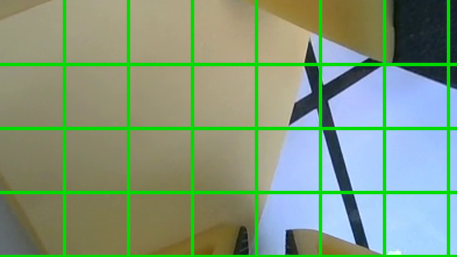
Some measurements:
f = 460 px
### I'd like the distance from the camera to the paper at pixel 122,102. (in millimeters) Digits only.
79

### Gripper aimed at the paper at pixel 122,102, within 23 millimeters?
no

